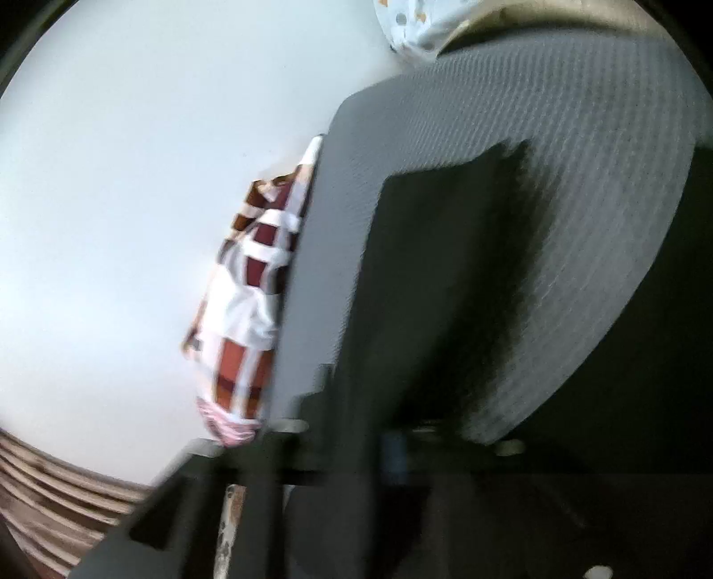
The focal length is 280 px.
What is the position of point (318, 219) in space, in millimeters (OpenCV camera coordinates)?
(-46, -105, 333)

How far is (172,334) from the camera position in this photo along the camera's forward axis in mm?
577

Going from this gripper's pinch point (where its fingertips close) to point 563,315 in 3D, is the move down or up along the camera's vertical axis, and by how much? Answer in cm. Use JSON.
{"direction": "up", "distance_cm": 3.3}

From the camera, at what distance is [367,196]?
0.681 ft

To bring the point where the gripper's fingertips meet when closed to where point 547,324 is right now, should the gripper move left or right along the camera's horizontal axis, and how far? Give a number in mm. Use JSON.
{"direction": "right", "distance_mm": 60}

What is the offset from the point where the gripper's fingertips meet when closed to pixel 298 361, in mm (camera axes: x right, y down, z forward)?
(-71, 36, 201)

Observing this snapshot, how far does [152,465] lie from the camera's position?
80.9 cm

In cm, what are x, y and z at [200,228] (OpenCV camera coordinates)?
(-31.8, -15.3, 48.6)

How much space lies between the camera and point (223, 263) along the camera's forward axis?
0.468m

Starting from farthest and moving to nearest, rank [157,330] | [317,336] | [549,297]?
1. [157,330]
2. [317,336]
3. [549,297]

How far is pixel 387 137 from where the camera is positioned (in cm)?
18.7

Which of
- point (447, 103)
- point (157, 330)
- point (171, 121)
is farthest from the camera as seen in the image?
point (157, 330)

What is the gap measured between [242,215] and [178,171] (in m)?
0.172

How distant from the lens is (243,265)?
0.438 metres

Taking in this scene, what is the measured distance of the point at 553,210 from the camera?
0.071 meters

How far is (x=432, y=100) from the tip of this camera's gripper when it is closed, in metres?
0.174

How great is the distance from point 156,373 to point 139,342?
4.41 inches

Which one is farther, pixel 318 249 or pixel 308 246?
pixel 308 246

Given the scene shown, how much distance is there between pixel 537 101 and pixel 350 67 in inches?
19.97

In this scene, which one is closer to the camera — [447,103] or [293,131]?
[447,103]

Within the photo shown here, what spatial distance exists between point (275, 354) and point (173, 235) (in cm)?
33.5

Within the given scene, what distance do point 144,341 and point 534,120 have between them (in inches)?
31.94

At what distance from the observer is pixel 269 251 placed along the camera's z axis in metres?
0.406

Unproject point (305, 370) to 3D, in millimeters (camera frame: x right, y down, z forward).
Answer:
(-56, 76, 300)

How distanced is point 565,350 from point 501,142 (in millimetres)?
87

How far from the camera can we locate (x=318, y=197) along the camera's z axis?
0.354 meters
